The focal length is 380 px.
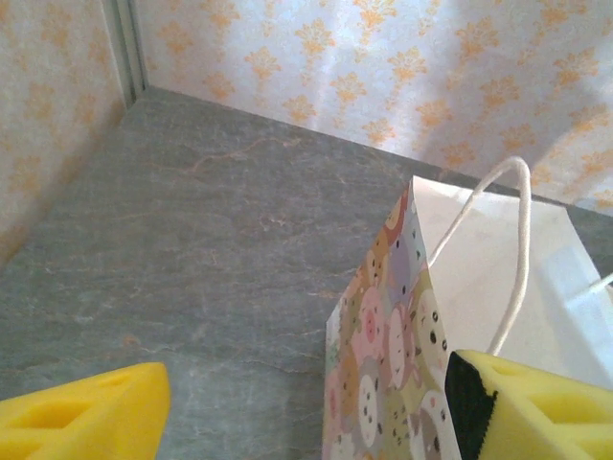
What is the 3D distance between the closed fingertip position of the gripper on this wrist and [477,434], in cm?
4.0

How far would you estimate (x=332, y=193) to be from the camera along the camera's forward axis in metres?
0.60

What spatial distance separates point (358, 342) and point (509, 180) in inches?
20.09

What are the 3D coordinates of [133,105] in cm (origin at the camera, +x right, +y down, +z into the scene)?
(-28.3, -21.0, 63.0)

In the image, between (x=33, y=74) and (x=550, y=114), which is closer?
(x=33, y=74)

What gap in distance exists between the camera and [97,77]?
0.57m

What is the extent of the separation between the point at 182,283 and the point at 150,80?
40.3cm

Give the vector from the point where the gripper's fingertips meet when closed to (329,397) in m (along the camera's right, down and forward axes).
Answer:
(0.029, 0.141, 0.303)

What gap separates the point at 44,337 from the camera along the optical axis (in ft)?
1.32

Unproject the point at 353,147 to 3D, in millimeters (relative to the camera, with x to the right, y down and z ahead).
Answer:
(93, -149, 670)

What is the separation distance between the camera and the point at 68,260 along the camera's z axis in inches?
17.99

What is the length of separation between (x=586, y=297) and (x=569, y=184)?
1.725 ft

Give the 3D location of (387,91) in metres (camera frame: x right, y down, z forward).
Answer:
(0.135, -0.220, 0.592)

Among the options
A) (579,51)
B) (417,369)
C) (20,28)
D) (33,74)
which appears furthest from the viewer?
(579,51)

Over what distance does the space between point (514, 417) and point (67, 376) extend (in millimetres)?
443

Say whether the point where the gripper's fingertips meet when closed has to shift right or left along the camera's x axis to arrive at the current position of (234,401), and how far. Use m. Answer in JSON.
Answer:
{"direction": "left", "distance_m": 0.074}

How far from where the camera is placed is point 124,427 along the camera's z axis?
0.07 m

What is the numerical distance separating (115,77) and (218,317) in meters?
0.45

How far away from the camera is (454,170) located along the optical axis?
0.68 metres

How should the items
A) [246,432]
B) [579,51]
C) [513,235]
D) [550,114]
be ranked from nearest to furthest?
[513,235], [246,432], [579,51], [550,114]

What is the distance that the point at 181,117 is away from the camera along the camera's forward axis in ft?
2.08

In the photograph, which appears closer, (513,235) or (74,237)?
(513,235)

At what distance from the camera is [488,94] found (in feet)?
1.85

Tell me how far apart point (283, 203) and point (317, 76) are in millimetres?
212

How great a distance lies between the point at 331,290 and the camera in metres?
0.50

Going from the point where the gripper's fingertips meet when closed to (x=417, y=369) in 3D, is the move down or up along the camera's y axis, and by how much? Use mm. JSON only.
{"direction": "down", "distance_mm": 44}

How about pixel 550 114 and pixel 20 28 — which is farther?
pixel 550 114
